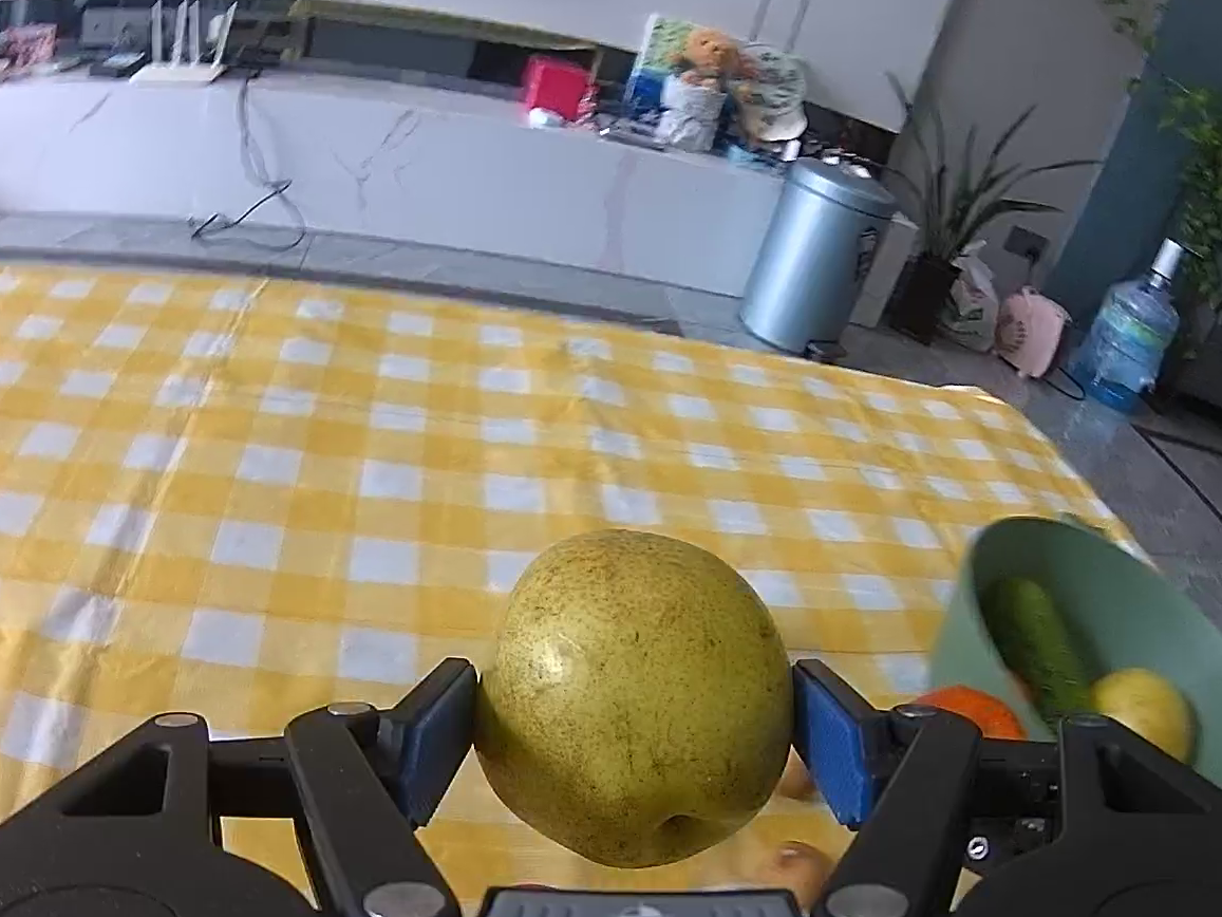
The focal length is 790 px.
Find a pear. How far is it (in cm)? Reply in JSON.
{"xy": [635, 689], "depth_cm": 12.2}
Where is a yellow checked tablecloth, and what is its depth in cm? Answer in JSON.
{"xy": [235, 456], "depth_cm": 36.1}
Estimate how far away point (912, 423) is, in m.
0.617
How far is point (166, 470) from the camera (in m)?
0.337
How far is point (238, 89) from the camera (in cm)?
133.3
